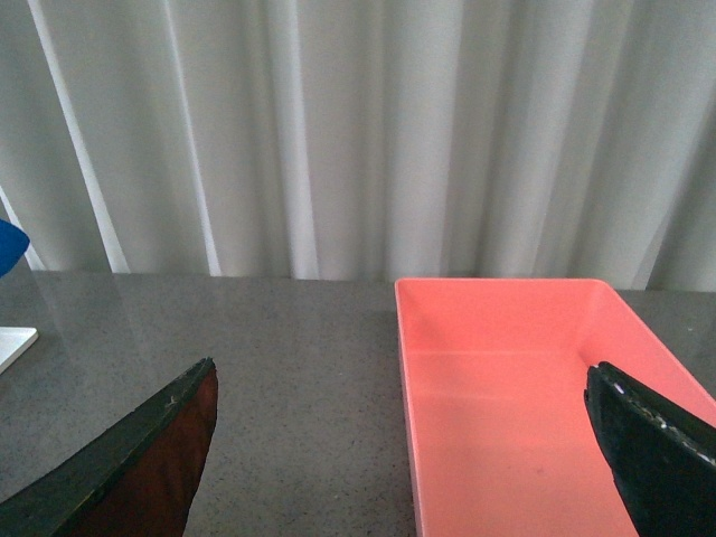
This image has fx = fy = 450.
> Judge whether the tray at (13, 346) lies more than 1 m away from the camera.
no
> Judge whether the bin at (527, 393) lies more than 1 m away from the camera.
no
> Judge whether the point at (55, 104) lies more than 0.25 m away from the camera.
yes
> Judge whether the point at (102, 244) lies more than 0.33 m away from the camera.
yes
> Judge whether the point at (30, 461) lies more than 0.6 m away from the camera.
no
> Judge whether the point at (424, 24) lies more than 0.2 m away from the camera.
yes
